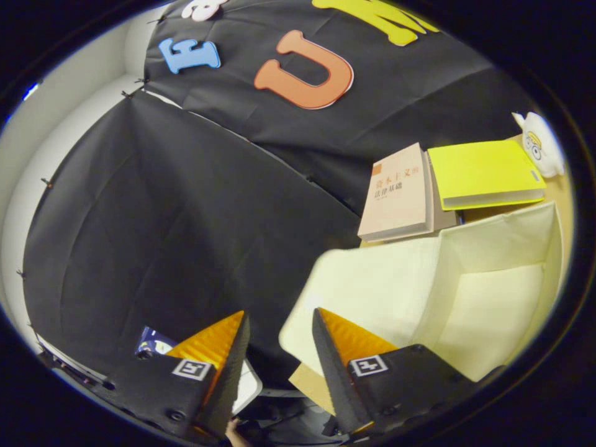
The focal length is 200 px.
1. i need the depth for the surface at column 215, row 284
roughly 67.2 centimetres
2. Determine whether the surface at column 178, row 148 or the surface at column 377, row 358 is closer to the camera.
the surface at column 377, row 358
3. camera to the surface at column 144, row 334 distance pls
roughly 51.0 centimetres
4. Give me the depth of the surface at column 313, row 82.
roughly 48.6 centimetres
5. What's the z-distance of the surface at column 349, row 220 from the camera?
roughly 91.0 centimetres
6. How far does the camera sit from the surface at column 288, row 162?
roughly 83.0 centimetres
